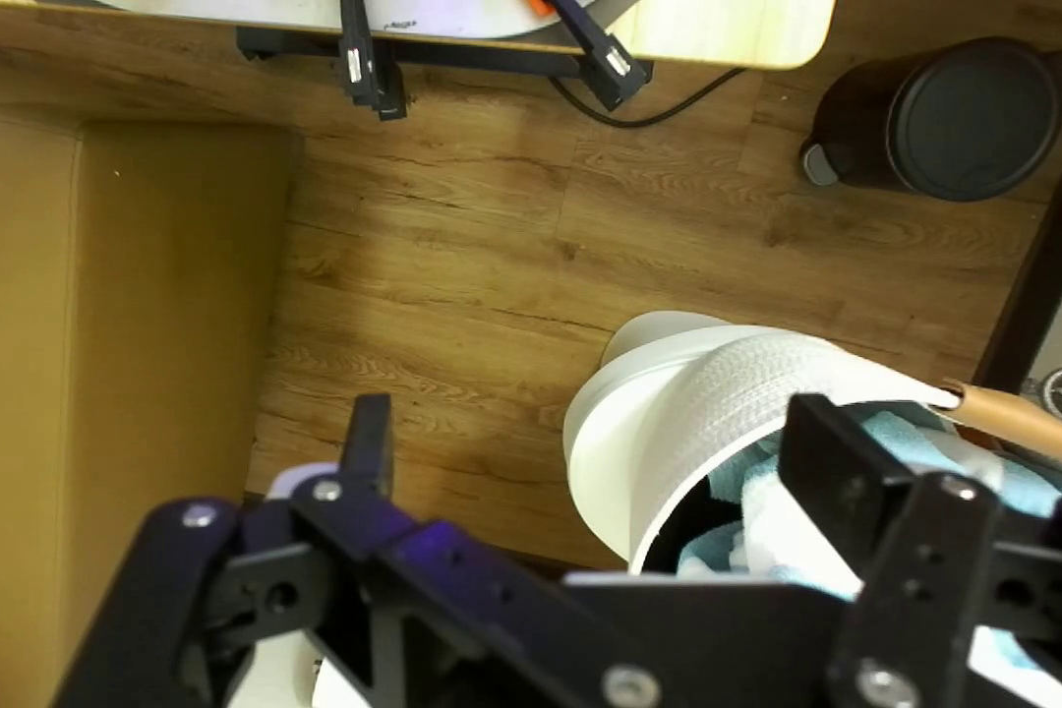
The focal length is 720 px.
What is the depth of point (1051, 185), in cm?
123.5
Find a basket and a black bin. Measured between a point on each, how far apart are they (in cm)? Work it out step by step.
Basket: pixel (738, 403), depth ≈ 61.6 cm
Black bin: pixel (974, 118), depth ≈ 92.6 cm
Gap across the image ≈ 54.6 cm
Depth gap = 92.6 − 61.6 = 31.0 cm
Straight-line distance = √(gap across the image² + depth gap²) = √(54.6² + 31.0²) = 62.8 cm
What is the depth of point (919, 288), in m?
1.301
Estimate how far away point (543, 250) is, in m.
1.318
